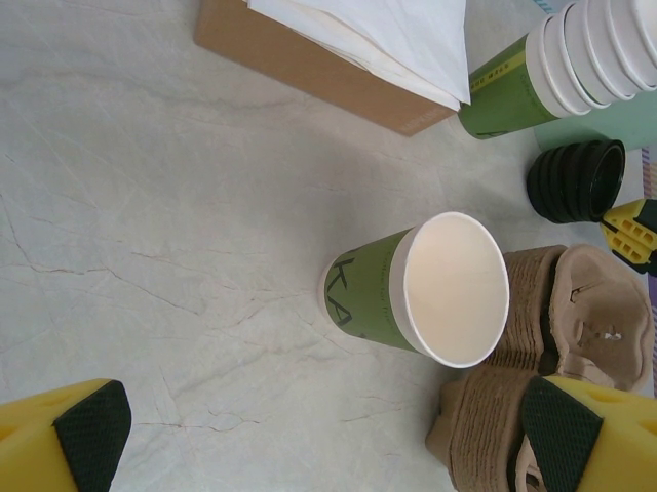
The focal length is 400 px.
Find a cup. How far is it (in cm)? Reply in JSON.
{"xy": [423, 289], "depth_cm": 29.4}
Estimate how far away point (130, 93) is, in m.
0.25
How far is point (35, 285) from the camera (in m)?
0.21
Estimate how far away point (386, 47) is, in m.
0.28
